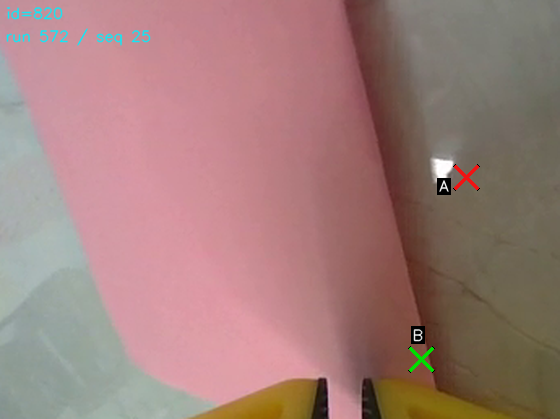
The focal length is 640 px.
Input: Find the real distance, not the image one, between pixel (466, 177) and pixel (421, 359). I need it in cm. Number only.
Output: 3.1
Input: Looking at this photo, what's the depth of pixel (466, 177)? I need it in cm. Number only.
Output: 7.2
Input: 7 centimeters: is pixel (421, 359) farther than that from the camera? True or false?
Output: True
